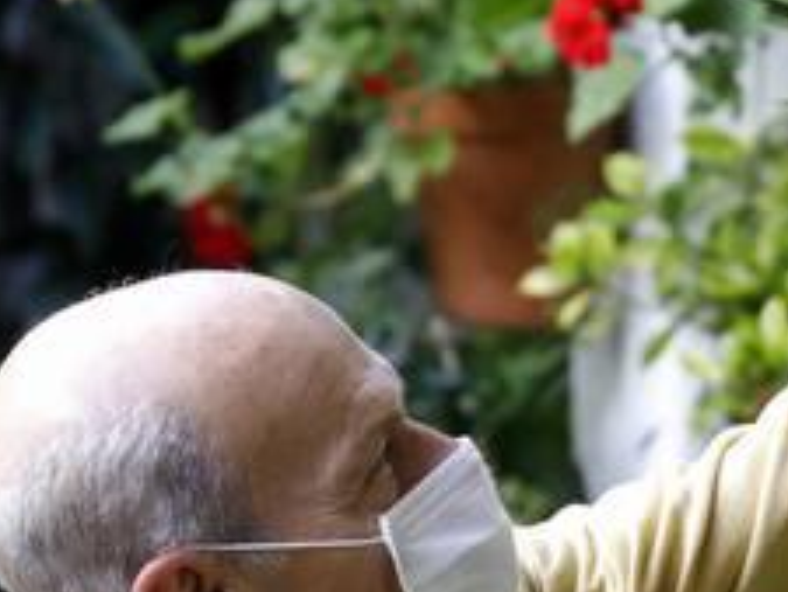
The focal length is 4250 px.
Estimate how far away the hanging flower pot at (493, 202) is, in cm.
408.6
